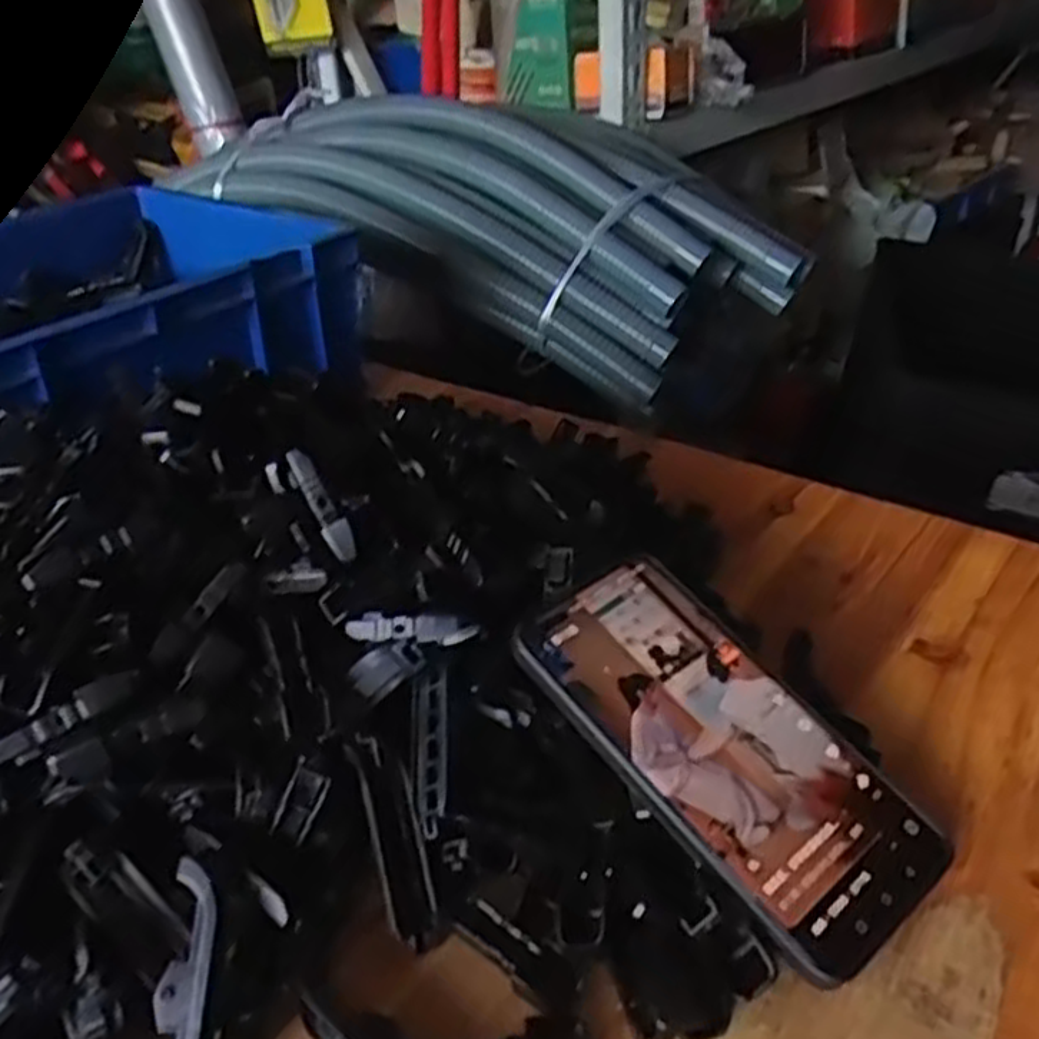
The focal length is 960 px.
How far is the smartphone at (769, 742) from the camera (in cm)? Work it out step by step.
Edge pixels: (559, 601), (893, 935)
Actual size across the line of sight ~ 17.5 cm
Size in pixels = sqrt((893 - 559)**2 + (935 - 601)**2) = 472 px
Distance from the camera = focal length * actual size / size in pixels = 960 * 17.5 / 472 = 35.6 cm
